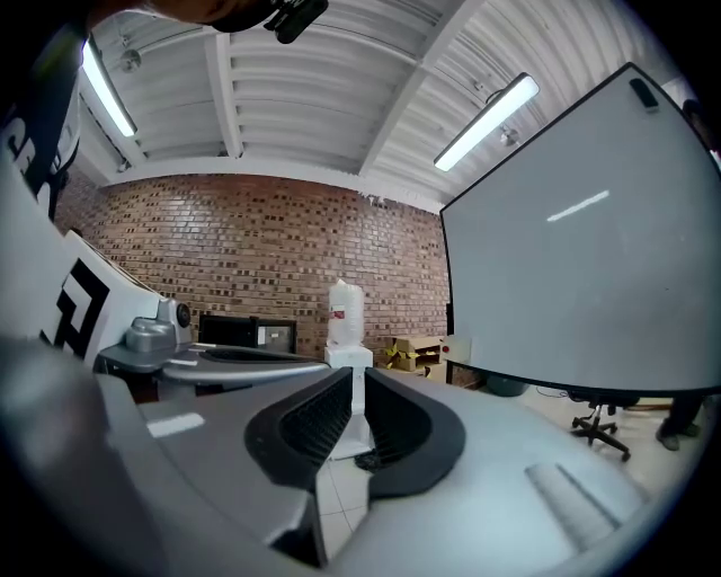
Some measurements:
The spot at pixel x=437, y=203 is how far from the camera?
2.26m
If you measured from the camera, would the spot at pixel x=363, y=148 or the spot at pixel x=376, y=383 be closer?
The spot at pixel x=376, y=383
Let me know whether the spot at pixel x=366, y=246 is farther from the camera than 1m. Write 1 for yes and 0 for no.
1
